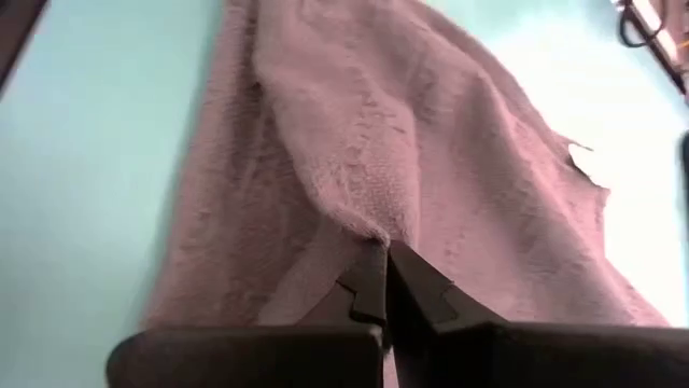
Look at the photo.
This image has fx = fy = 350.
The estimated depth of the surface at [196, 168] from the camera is 13 centimeters.
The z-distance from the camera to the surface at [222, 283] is 13 centimeters.
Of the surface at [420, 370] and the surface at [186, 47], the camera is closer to the surface at [420, 370].
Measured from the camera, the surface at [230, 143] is 14 centimeters away.
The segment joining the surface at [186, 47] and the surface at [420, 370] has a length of 14 centimeters.
